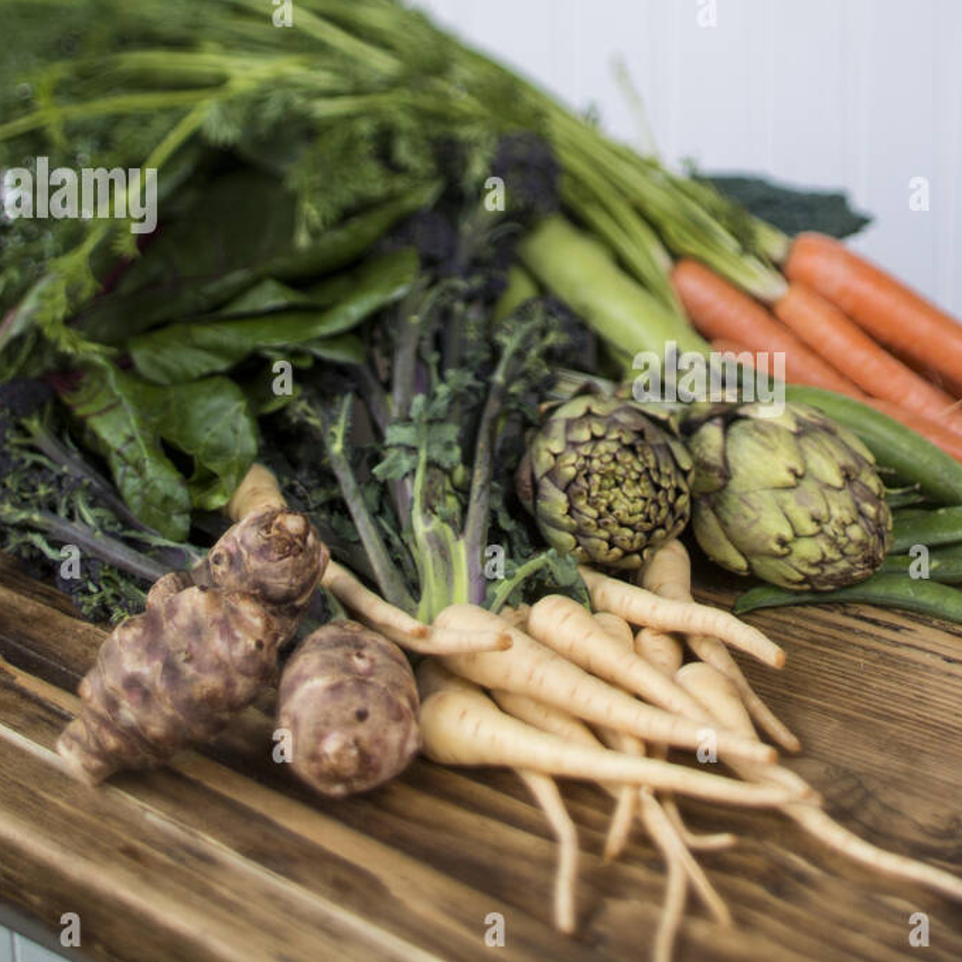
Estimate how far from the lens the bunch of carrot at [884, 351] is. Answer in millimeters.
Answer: 1081
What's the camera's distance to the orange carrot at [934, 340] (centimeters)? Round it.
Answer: 108
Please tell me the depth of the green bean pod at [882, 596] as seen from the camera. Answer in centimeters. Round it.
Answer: 84
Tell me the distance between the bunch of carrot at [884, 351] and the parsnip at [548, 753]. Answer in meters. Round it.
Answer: 0.43
